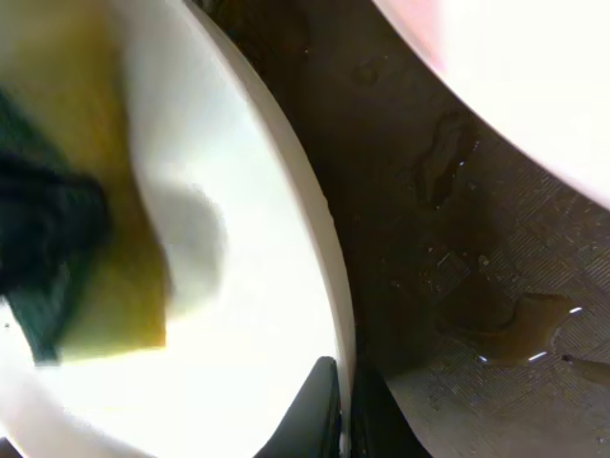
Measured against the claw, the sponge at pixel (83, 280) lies left.
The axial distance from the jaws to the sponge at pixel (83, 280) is 2.7 cm.
